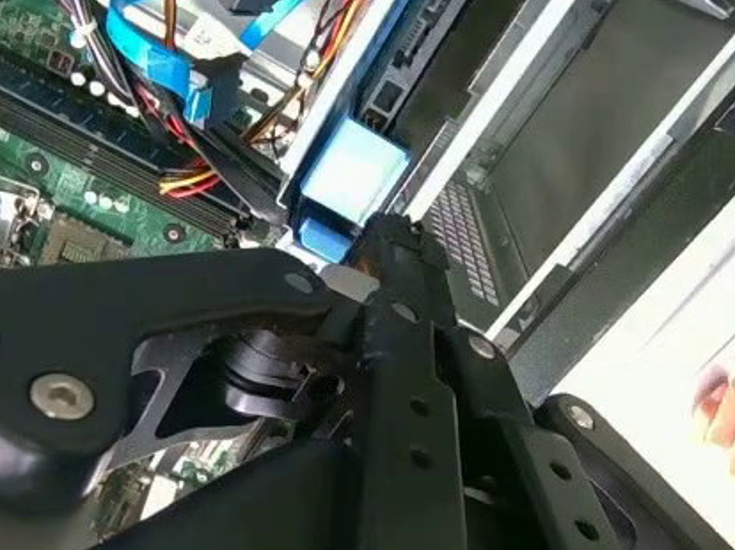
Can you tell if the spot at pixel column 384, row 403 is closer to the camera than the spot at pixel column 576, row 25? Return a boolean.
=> true
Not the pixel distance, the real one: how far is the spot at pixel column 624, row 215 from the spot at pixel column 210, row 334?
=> 5.3 in
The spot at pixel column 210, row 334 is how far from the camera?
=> 3.8 in
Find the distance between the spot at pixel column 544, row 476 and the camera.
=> 3.5 in
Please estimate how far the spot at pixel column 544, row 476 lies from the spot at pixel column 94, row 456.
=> 2.1 in
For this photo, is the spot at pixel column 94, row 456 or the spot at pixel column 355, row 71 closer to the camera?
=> the spot at pixel column 94, row 456
